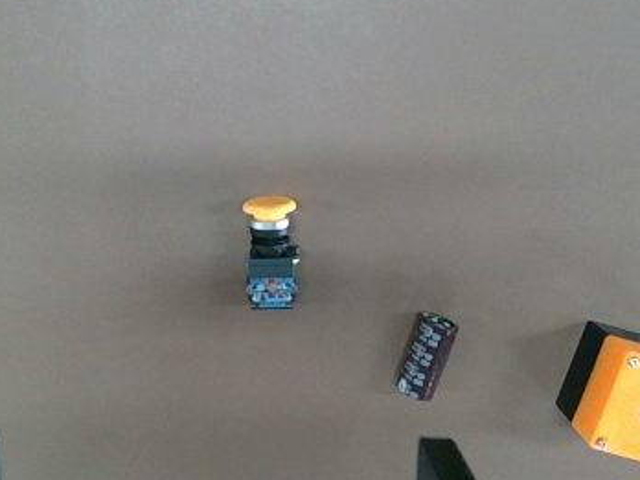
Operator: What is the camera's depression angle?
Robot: 75°
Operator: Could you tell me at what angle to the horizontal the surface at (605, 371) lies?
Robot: 89°
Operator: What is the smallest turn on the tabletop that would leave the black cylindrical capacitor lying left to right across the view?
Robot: 69°
